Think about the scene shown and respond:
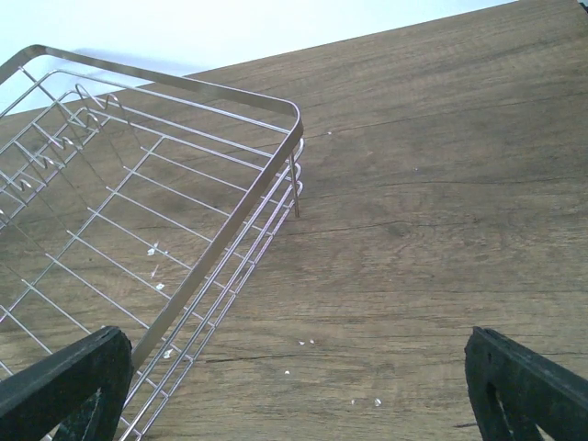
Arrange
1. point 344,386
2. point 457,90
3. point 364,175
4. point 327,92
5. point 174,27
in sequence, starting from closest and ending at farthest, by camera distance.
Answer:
point 344,386, point 364,175, point 457,90, point 327,92, point 174,27

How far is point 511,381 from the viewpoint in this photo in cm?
7.6

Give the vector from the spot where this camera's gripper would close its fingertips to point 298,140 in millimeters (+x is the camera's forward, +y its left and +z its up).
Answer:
(169, -3, 94)

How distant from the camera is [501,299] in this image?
0.270m

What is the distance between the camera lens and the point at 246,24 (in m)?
0.463

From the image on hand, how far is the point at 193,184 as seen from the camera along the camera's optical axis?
40.5 centimetres

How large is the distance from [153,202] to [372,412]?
1.002ft

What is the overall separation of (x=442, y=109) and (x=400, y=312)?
0.225m

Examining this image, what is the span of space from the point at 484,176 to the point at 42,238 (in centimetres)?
48.1

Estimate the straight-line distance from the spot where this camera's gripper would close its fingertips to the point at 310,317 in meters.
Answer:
0.207

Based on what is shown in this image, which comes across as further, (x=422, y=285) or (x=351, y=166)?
(x=351, y=166)

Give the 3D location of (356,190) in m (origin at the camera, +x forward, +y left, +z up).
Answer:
(0.350, -0.063, 0.029)

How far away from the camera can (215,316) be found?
31.6 centimetres

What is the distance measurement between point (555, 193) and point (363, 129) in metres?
0.187

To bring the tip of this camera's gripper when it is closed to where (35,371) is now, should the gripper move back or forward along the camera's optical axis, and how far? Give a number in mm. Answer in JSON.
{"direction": "back", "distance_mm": 28}

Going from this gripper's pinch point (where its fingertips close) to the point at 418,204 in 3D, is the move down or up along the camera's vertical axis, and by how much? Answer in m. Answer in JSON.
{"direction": "up", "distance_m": 0.049}

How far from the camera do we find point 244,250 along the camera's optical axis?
0.345 meters

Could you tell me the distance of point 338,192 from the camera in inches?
13.95

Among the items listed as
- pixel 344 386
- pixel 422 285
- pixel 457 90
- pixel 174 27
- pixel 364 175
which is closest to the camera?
pixel 344 386

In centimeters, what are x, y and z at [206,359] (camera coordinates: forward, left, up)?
(29.8, 7.2, -11.6)

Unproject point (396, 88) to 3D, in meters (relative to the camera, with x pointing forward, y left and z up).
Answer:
(0.409, -0.120, 0.151)

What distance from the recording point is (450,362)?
0.256 metres

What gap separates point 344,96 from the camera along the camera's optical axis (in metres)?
0.422

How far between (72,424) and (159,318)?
123mm

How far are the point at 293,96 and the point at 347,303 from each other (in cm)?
27.0

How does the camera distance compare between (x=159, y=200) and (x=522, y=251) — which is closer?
(x=522, y=251)
